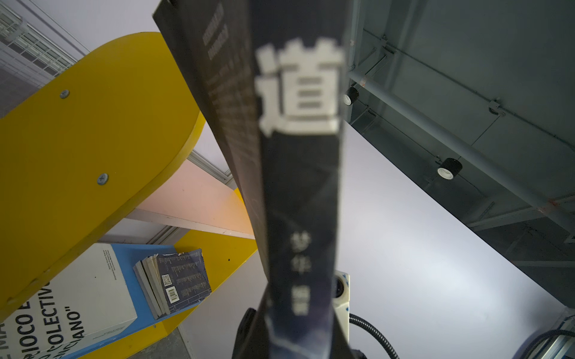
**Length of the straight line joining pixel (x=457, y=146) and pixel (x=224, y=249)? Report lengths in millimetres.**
Looks like 2259 millimetres.

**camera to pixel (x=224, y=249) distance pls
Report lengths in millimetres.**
Approximately 646 millimetres.

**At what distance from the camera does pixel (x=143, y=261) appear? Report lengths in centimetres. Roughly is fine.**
That's 49 centimetres.

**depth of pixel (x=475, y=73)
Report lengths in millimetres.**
About 2174 millimetres.

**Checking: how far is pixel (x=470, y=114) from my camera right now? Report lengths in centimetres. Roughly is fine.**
The depth is 244 centimetres.

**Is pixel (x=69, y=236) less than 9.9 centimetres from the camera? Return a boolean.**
false

